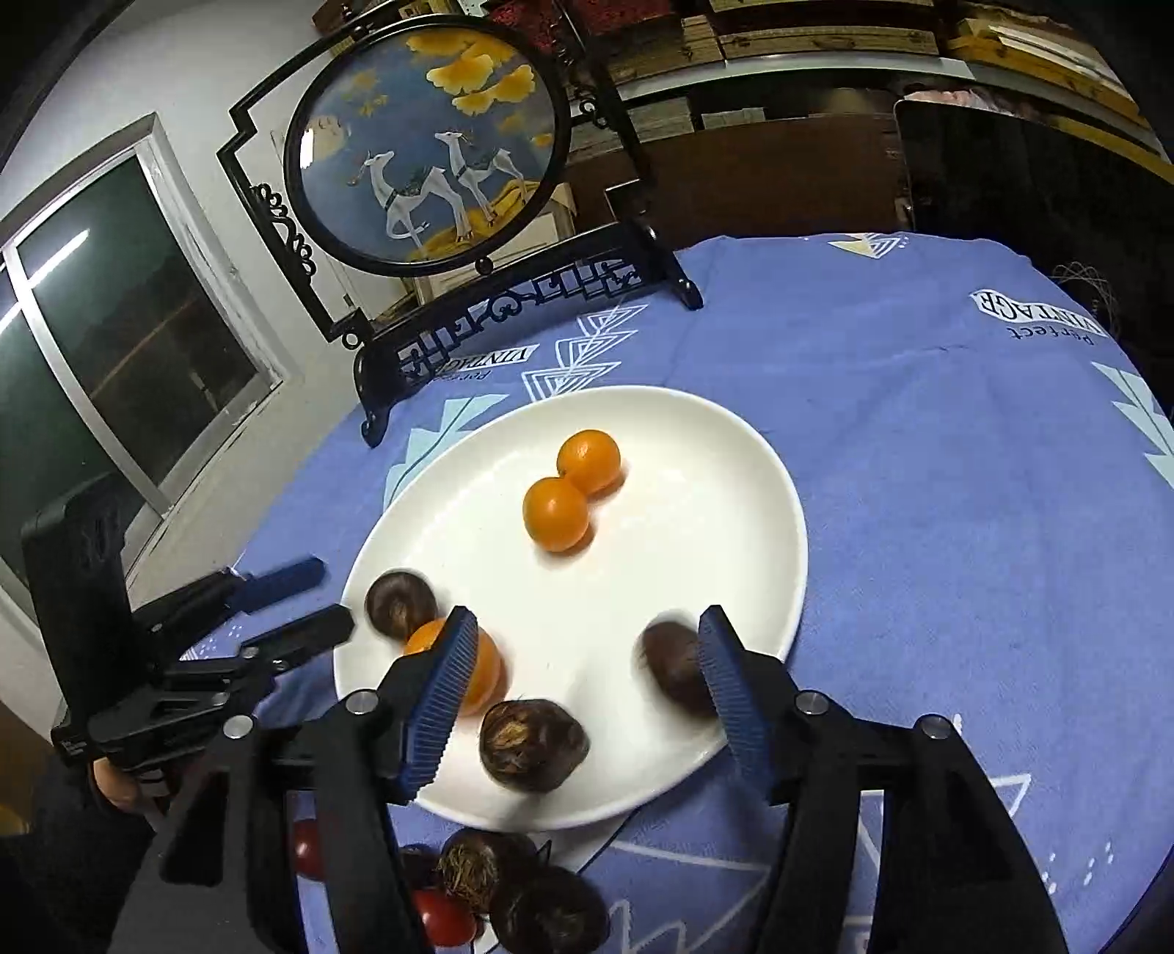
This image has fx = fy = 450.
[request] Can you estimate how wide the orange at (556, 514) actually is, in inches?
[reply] roughly 1.3 in
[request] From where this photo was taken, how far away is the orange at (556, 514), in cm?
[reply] roughly 22.6 cm
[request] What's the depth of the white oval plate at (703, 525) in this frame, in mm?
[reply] roughly 221 mm
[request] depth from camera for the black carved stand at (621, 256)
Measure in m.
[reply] roughly 0.444 m
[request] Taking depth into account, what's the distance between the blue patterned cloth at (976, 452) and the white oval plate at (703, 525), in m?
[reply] roughly 0.171 m
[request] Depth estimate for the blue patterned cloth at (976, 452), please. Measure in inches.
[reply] roughly 7.3 in
